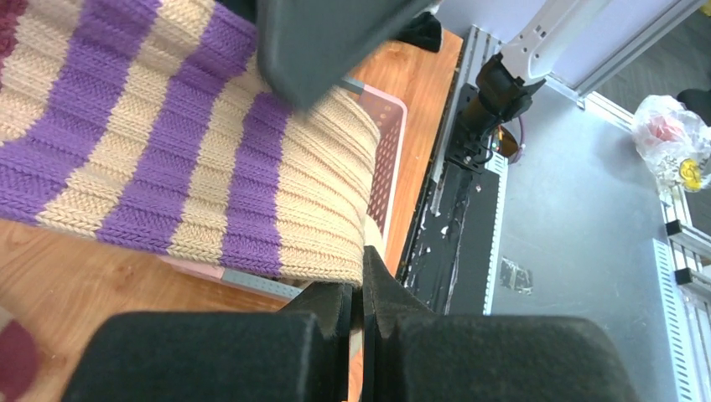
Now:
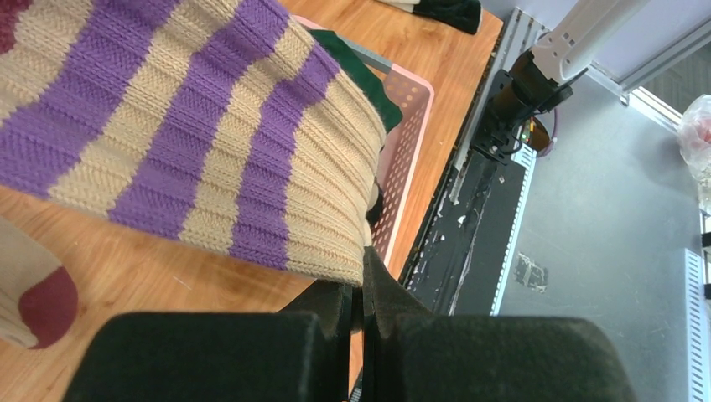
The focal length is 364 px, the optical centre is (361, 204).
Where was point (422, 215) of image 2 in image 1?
[406, 230]
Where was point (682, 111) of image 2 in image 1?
[633, 112]
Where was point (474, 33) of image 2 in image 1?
[437, 51]
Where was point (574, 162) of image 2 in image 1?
[543, 165]
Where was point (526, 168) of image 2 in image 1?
[499, 175]
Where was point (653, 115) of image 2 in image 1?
[608, 116]
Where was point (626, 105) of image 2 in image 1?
[583, 109]
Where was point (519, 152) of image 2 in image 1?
[491, 161]
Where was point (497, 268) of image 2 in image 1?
[484, 274]
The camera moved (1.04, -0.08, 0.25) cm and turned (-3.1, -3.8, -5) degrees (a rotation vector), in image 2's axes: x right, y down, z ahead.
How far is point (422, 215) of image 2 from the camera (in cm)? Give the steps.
Same point in image 1: (406, 230)
Lens distortion: small
With the camera's turn undone = (406, 230) rotated by (3.1, 3.8, 5) degrees = (429, 215)
Disparity in x = 429 - 422 = 7 px, too small to triangulate
Depth by eye ≈ 49.7 cm
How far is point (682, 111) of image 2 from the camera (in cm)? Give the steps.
Same point in image 1: (633, 112)
Lens distortion: small
With the camera's turn undone = (633, 112) rotated by (3.1, 3.8, 5) degrees = (685, 112)
Disparity in x = 685 - 682 = 3 px, too small to triangulate
Depth by eye ≈ 82.9 cm
